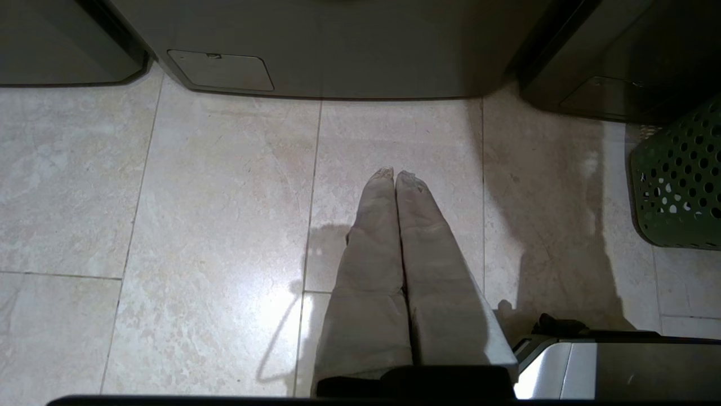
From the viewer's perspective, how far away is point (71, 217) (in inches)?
27.48

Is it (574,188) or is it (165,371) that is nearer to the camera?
(165,371)

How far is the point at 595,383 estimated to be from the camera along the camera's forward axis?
419 mm

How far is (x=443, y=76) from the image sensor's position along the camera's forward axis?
2.163 feet

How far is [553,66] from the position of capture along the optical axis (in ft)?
2.08

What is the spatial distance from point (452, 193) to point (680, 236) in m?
0.38

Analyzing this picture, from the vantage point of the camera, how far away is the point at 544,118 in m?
0.75

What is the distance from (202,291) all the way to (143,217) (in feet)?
0.60

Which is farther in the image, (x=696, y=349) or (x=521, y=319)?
(x=521, y=319)

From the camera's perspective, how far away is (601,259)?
0.69 m

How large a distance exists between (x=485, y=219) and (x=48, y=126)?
2.864 feet

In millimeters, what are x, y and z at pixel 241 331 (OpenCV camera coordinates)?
(-214, 225, 663)

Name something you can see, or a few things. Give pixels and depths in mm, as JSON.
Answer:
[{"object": "floor", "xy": [169, 225], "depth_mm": 697}]

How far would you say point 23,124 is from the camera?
726 millimetres

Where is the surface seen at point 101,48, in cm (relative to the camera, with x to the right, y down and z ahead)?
(-44.9, -27.3, 63.9)

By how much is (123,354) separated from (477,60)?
0.80 meters

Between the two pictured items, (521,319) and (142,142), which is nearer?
(521,319)

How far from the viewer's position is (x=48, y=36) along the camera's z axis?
594mm
